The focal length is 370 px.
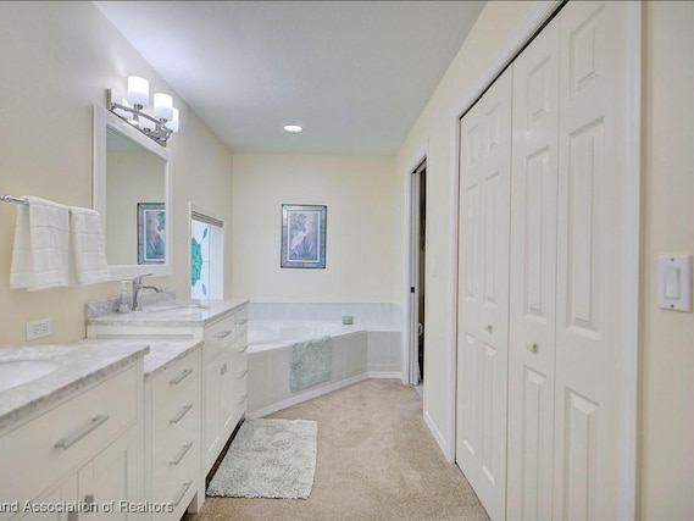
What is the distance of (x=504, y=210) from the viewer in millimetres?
1500

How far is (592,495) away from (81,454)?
133 cm

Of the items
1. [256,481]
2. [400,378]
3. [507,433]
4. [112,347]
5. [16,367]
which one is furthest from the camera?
[400,378]

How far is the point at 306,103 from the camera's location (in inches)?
106

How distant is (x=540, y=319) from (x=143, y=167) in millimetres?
2118

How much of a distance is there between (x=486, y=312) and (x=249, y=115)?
7.69 ft

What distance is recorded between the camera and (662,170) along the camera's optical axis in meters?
0.77

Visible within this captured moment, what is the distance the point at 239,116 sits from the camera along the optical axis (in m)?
2.95

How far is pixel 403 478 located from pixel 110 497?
1450 mm

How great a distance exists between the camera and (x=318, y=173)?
415 centimetres

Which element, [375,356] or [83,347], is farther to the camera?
[375,356]

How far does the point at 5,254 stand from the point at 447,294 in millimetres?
2010

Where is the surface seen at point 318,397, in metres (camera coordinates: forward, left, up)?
(3.15, 0.24, -1.17)

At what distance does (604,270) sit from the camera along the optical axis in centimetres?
95

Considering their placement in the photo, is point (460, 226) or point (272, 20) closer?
point (272, 20)

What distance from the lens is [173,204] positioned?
98.6 inches

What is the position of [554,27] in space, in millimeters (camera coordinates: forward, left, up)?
(1178, -658, 740)

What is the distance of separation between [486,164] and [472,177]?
0.16m

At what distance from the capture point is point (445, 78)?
7.40 ft

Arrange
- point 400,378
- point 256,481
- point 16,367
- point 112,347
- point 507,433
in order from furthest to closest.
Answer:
point 400,378, point 256,481, point 507,433, point 112,347, point 16,367

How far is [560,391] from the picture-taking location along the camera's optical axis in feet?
3.74

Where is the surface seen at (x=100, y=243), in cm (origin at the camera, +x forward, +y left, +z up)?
(153, 104, 7)

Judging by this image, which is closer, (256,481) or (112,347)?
(112,347)
